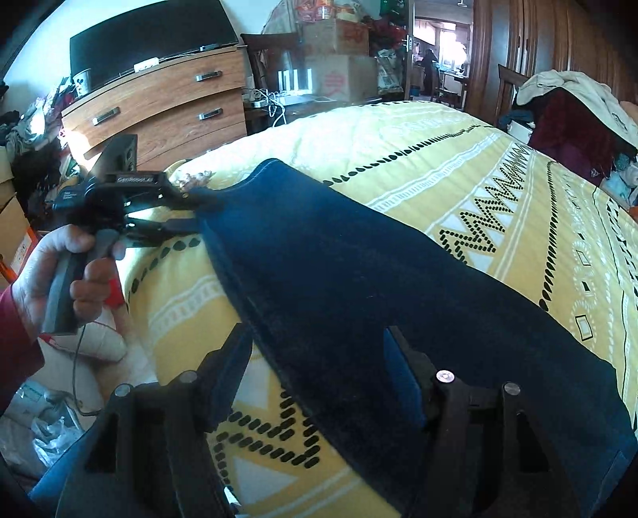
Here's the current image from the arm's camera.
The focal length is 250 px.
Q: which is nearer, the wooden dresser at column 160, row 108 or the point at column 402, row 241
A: the point at column 402, row 241
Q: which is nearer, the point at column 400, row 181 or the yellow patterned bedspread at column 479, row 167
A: the point at column 400, row 181
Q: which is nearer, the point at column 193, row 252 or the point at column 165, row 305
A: the point at column 165, row 305
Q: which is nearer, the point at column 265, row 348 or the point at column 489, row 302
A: the point at column 265, row 348
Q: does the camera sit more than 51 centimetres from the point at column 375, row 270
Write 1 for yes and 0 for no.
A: 0
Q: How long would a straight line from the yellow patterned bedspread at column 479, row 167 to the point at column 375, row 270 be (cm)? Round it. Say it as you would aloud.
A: forty centimetres
